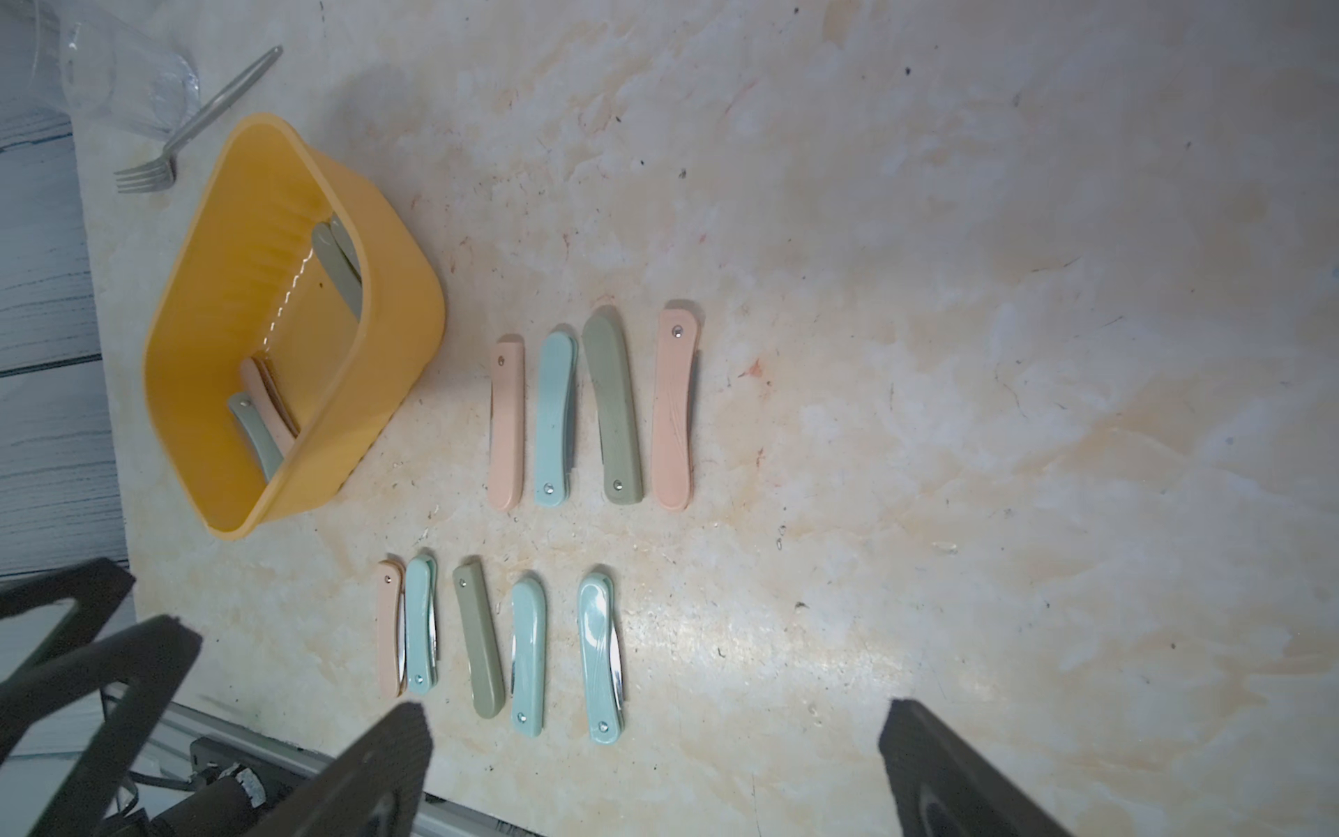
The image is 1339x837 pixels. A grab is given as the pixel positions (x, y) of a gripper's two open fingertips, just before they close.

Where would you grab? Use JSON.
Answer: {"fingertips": [[510, 646], [554, 668]]}

